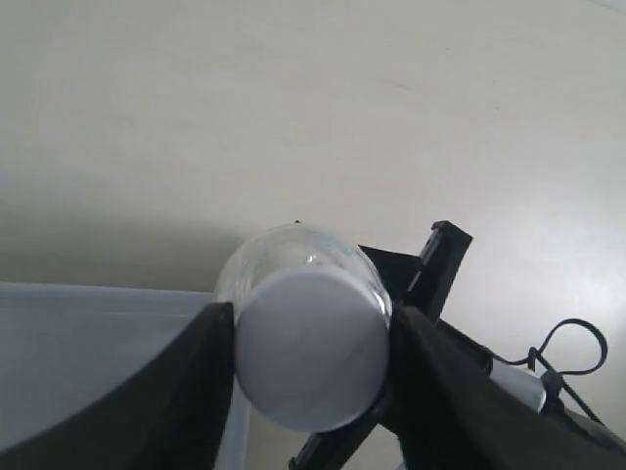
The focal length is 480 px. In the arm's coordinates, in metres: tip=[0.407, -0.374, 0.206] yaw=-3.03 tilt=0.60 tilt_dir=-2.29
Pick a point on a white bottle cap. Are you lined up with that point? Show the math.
White bottle cap: at (312, 347)
Where the gripper would land, going straight down: (317, 342)
Offset right in the image ≈ -0.011 m
Offset up in the image ≈ 0.004 m
Image right, in the arm's axes = (cos(yaw), sin(yaw)) = (cos(-3.03), sin(-3.03)) = (-0.994, -0.111)
Image up, in the arm's axes = (-sin(yaw), cos(yaw)) = (0.111, -0.994)
Move = offset right × image right + offset up × image up = -0.011 × (-0.994, -0.111) + 0.004 × (0.111, -0.994) = (0.011, -0.003) m
Goal = tip + move = (0.407, -0.374) + (0.011, -0.003) = (0.418, -0.377) m
Distance to move = √(0.011² + (-0.003)²) = 0.011 m
Lined up (within 0.02 m)? 0.011 < 0.02, so yes
